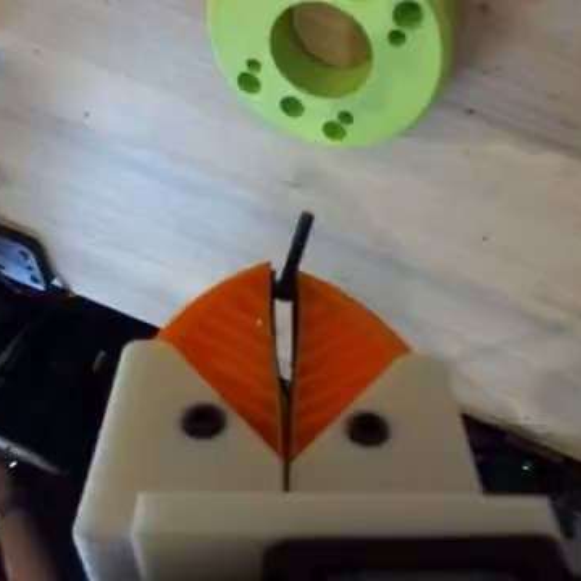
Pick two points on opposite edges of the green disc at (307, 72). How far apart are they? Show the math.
True span: about 8.5 cm
Opposite edges: (223, 72), (449, 72)
Span in pixels = 449 - 223 = 226 px
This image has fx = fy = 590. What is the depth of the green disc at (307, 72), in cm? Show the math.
Distance from the camera = focal length * true span / span in pixels = 590 * 8.5 / 226 = 22.2 cm
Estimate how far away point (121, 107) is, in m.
0.297
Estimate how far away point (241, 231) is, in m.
0.345
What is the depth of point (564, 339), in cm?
31.8
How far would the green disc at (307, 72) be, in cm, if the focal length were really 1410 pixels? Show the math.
Distance from the camera = focal length * true span / span in pixels = 1410 * 8.5 / 226 = 53.0 cm
